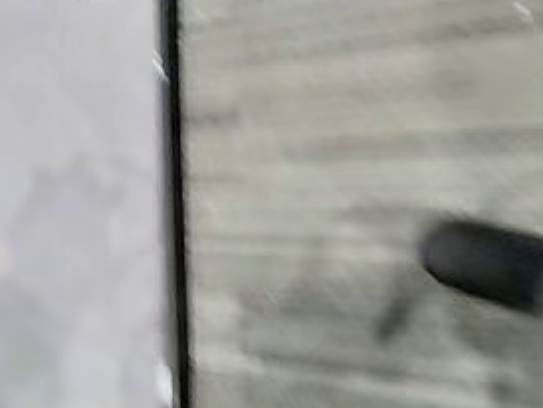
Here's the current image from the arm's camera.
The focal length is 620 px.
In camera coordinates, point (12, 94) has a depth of 461 mm.
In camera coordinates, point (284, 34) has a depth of 720 mm.
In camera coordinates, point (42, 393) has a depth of 515 mm.
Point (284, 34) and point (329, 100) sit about 94 mm from each other.
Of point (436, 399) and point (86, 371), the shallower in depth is point (86, 371).
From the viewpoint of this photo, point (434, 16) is 660 mm away.
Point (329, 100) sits 700 mm from the camera.
